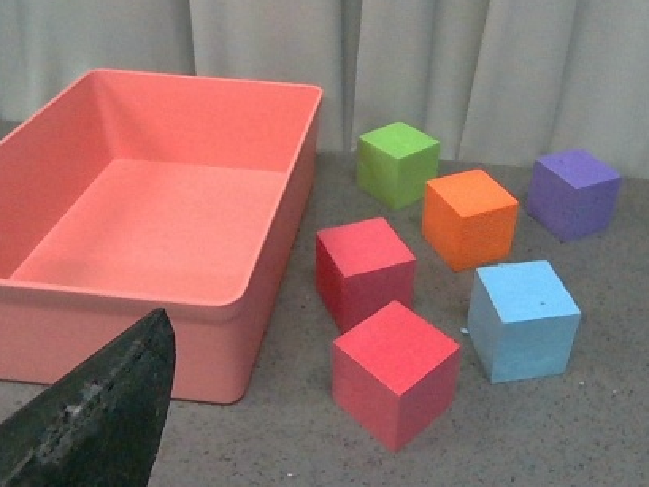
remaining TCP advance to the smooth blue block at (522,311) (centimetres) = 26
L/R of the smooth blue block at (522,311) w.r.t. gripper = right
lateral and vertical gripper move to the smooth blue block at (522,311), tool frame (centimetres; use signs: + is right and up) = [9, -20]
